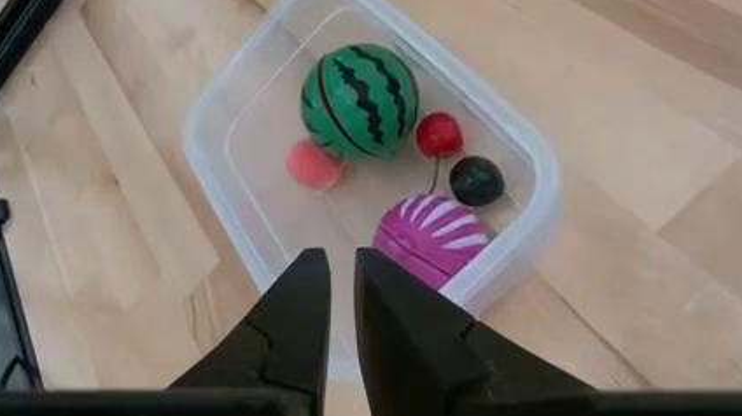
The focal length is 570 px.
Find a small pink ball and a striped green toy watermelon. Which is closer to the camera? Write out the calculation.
Small pink ball: pixel (315, 168), depth: about 32.2 cm
Striped green toy watermelon: pixel (361, 88), depth: about 27.6 cm
Compare the depths: 27.6 < 32.2
Closer: striped green toy watermelon
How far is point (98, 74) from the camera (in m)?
0.54
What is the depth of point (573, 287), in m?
0.25
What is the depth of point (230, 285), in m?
0.37
